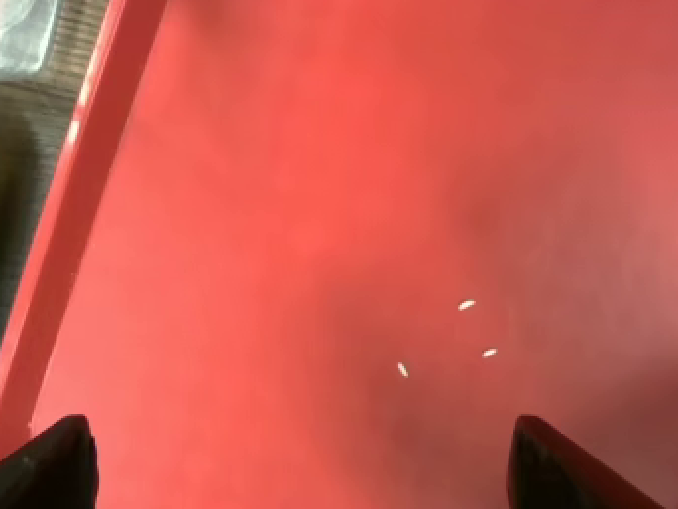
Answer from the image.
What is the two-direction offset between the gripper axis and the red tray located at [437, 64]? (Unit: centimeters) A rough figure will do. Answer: right 5 cm, up 2 cm
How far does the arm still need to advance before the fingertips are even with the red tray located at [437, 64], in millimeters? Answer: 163 mm
